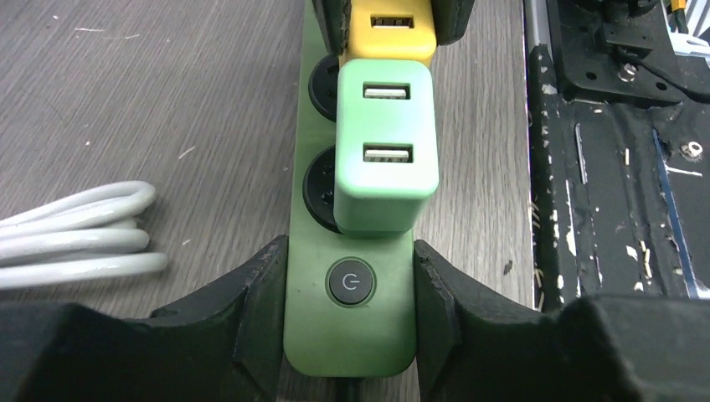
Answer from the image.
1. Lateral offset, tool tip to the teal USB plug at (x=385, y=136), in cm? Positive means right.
1.0
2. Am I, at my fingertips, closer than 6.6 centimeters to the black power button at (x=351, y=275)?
yes
